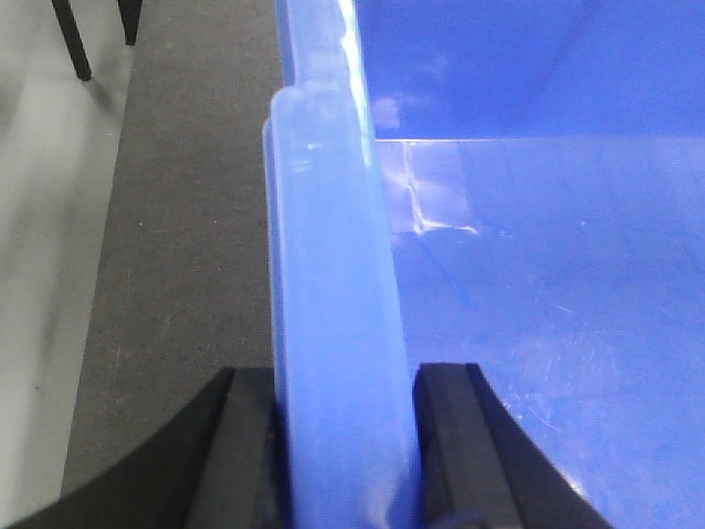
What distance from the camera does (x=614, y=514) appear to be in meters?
0.270

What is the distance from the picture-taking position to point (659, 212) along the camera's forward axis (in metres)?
0.335

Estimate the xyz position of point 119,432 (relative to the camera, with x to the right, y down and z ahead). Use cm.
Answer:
(-17.5, 12.6, 41.6)

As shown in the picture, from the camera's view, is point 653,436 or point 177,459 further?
point 653,436

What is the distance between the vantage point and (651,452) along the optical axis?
0.283 metres

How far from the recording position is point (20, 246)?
64.85 inches

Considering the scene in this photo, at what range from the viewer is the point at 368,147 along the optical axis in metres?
0.102

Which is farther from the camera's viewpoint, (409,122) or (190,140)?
(190,140)

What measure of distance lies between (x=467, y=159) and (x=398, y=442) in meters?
0.268

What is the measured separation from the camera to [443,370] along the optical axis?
9.7 cm

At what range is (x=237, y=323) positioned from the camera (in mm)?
465

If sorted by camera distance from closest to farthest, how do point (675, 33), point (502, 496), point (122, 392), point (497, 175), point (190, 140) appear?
1. point (502, 496)
2. point (675, 33)
3. point (497, 175)
4. point (122, 392)
5. point (190, 140)

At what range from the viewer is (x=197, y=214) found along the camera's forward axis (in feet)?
1.698

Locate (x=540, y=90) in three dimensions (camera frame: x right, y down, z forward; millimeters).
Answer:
(102, -94, 295)

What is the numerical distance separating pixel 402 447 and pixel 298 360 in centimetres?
2.0

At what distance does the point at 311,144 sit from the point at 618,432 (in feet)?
0.829

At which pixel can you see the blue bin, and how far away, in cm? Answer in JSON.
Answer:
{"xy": [325, 221], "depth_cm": 9.5}

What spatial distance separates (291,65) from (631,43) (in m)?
0.219
